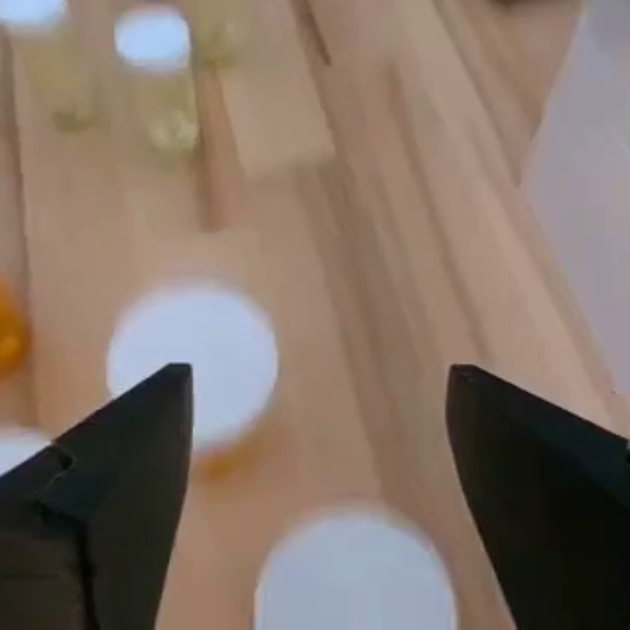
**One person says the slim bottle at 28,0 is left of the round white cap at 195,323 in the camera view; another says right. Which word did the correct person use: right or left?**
Left

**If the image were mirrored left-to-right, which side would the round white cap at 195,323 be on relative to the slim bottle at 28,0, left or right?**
Left

